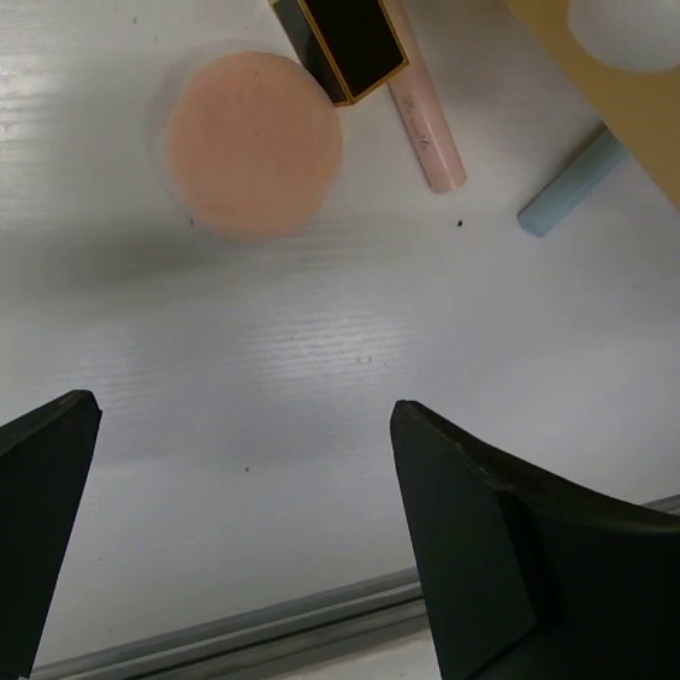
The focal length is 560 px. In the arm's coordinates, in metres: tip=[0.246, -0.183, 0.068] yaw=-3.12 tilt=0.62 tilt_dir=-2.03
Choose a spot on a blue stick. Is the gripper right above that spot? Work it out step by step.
Blue stick: pixel (561, 197)
Going straight down, the gripper lands at: (196, 340)
Offset right in the picture ≈ 0.145 m
Offset up in the picture ≈ 0.049 m
Picture right, in the arm's axes = (cos(yaw), sin(yaw)) = (cos(-3.12), sin(-3.12)) = (-1.000, -0.022)
Picture up, in the arm's axes = (-sin(yaw), cos(yaw)) = (0.022, -1.000)
Move = offset right * picture right + offset up * picture up = 0.145 * (-1.000, -0.022) + 0.049 * (0.022, -1.000) = (-0.144, -0.052) m
Target = tip + move = (0.246, -0.183) + (-0.144, -0.052) = (0.102, -0.235) m
Length of the move = sqrt((-0.144)^2 + (-0.052)^2) = 0.153 m
Lined up (within 0.02 m)? 0.153 >= 0.02, so no
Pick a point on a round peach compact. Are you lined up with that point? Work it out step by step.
Round peach compact: pixel (252, 131)
Going straight down, the gripper lands at: (196, 340)
Offset right in the picture ≈ 0.018 m
Offset up in the picture ≈ 0.071 m
Picture right, in the arm's axes = (cos(yaw), sin(yaw)) = (cos(-3.12), sin(-3.12)) = (-1.000, -0.022)
Picture up, in the arm's axes = (-sin(yaw), cos(yaw)) = (0.022, -1.000)
Move = offset right * picture right + offset up * picture up = 0.018 * (-1.000, -0.022) + 0.071 * (0.022, -1.000) = (-0.016, -0.071) m
Target = tip + move = (0.246, -0.183) + (-0.016, -0.071) = (0.230, -0.254) m
Length of the move = sqrt((-0.016)^2 + (-0.071)^2) = 0.073 m
Lined up (within 0.02 m)? 0.073 >= 0.02, so no
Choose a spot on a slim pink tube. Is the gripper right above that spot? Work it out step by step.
Slim pink tube: pixel (412, 88)
Going straight down, the gripper lands at: (196, 340)
Offset right in the picture ≈ 0.074 m
Offset up in the picture ≈ 0.085 m
Picture right, in the arm's axes = (cos(yaw), sin(yaw)) = (cos(-3.12), sin(-3.12)) = (-1.000, -0.022)
Picture up, in the arm's axes = (-sin(yaw), cos(yaw)) = (0.022, -1.000)
Move = offset right * picture right + offset up * picture up = 0.074 * (-1.000, -0.022) + 0.085 * (0.022, -1.000) = (-0.072, -0.087) m
Target = tip + move = (0.246, -0.183) + (-0.072, -0.087) = (0.174, -0.270) m
Length of the move = sqrt((-0.072)^2 + (-0.087)^2) = 0.113 m
Lined up (within 0.02 m)? 0.113 >= 0.02, so no
